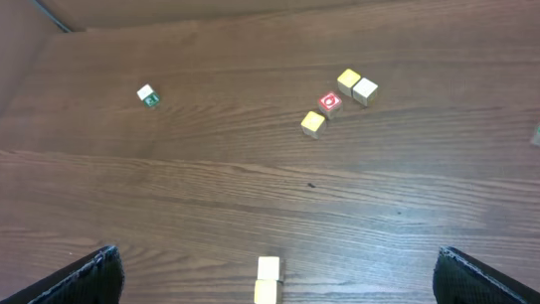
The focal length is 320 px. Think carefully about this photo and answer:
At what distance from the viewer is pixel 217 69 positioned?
68.7 centimetres

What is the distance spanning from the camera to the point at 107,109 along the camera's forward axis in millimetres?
731

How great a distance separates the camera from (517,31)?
1.715 feet

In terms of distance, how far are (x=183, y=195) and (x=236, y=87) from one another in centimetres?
23.5

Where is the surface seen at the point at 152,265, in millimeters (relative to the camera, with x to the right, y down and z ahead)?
(-192, 187, 535)

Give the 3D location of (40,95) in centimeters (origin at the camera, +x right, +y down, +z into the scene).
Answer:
(-58.6, -14.4, 82.7)

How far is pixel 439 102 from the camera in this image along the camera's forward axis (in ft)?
1.672

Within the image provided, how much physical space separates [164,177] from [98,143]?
0.200 m

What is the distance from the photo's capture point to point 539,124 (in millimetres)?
451

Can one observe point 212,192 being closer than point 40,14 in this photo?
Yes

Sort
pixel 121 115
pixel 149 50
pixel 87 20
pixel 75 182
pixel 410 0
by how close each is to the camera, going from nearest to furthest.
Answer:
pixel 410 0
pixel 75 182
pixel 121 115
pixel 149 50
pixel 87 20

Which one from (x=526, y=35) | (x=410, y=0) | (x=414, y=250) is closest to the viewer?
(x=414, y=250)

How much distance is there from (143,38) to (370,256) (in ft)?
2.373

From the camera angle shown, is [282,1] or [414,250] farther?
[282,1]

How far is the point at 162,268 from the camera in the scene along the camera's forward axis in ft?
1.728

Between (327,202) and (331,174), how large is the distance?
0.150 feet

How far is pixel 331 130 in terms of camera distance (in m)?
0.546

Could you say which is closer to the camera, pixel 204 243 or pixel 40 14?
pixel 204 243

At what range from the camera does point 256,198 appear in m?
0.532

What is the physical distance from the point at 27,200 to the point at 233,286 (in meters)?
0.503

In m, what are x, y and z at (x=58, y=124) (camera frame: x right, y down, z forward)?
(-0.494, -0.064, 0.757)

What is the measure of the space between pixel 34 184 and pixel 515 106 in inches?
35.87

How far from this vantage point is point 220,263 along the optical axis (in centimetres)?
50.3
